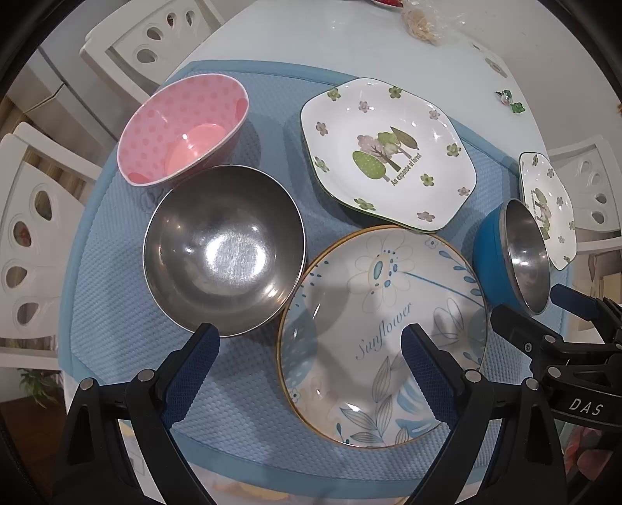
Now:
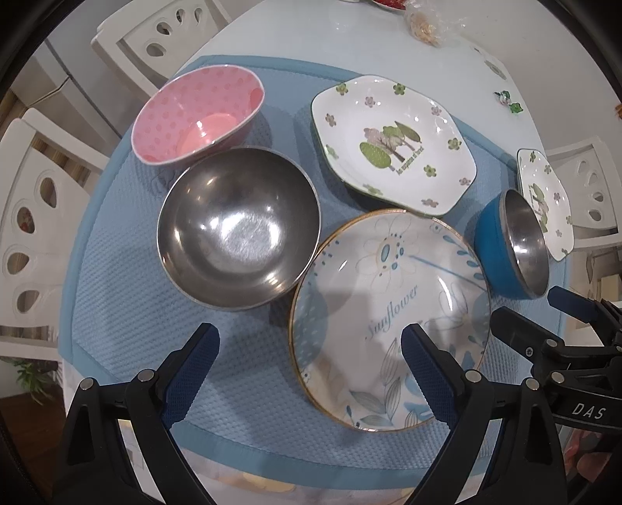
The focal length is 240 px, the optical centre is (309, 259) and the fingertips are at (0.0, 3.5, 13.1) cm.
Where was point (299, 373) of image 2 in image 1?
[288, 394]
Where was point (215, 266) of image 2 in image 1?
[202, 289]
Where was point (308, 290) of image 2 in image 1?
[296, 311]
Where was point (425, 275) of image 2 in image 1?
[420, 292]
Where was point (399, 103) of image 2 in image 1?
[395, 107]
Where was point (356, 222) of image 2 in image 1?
[346, 240]
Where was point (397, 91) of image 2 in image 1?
[393, 94]
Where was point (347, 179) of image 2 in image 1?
[337, 194]
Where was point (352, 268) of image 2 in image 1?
[343, 287]
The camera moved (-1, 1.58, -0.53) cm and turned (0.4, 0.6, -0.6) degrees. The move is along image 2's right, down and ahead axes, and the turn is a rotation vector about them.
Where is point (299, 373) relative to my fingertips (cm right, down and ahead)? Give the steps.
Match in image 1: (288, 394)
Lens distortion: too large to triangulate
Depth by eye ≈ 16.4 cm
Right of the camera ≈ -0.7 cm
Down from the camera ≈ 8.5 cm
From the fingertips = (right, down, depth) - fingertips = (-0.7, 8.5, 16.4) - (0.0, 3.5, 13.1) = (-0.7, 5.0, 3.3) cm
Between the fingers? no
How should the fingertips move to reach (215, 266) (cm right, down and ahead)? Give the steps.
Match in image 1: (202, 289)
Lens distortion: small
Without the rotation = (202, 289) rotated by (-0.4, -0.6, 0.6) degrees = (199, 290)
Parallax in y = 290 - 266 = 24 px
Pixels from centre = 290 - 259 = 31 px
Depth = (focal length × move down - pixels from centre × move ahead) / parallax = (240 × 1.58 - 31 × (-0.53)) / 24 = (379.2 - (-16.43)) / 24 = 395.63 / 24 = 16.5 cm
Right of the camera ≈ -6.8 cm
Down from the camera ≈ 0.5 cm
From the fingertips = (right, down, depth) - fingertips = (-6.8, 0.5, 16.5) - (0.0, 3.5, 13.1) = (-6.8, -3.0, 3.4) cm
Between the fingers? no
